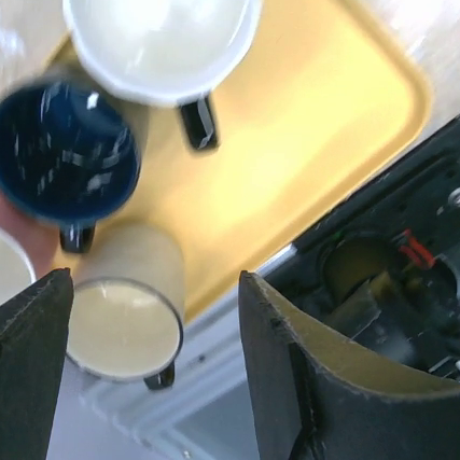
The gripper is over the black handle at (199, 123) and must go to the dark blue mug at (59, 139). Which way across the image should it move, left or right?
Left.

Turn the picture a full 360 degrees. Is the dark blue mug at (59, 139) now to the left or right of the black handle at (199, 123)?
Left.

